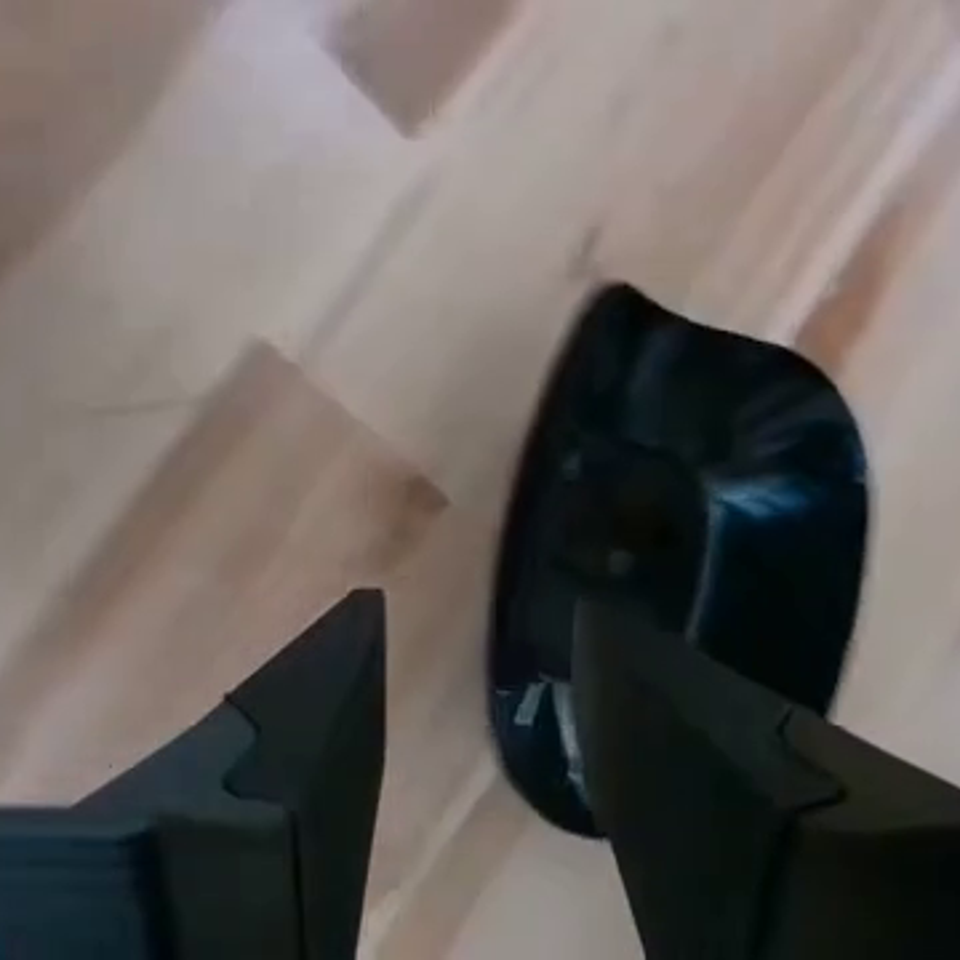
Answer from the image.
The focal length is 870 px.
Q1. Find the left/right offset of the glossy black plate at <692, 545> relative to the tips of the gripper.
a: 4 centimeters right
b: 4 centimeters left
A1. a

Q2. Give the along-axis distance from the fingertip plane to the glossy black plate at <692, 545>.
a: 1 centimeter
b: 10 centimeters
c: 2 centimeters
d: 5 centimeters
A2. d

